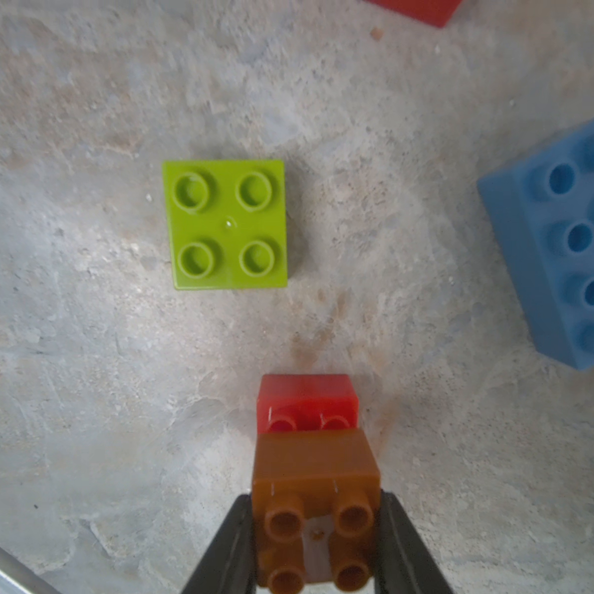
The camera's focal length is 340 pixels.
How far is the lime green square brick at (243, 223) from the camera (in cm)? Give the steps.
Physical span ~ 3.1 cm
Edge pixels: (168, 226), (285, 222)
Span in pixels = sqrt((285 - 168)**2 + (226 - 222)**2) = 117 px
Depth = focal length * physical span / span in pixels = 340 * 3.1 / 117 = 9.0 cm
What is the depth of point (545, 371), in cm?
12.8
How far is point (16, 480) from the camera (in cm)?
12.6
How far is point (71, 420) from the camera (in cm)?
12.2
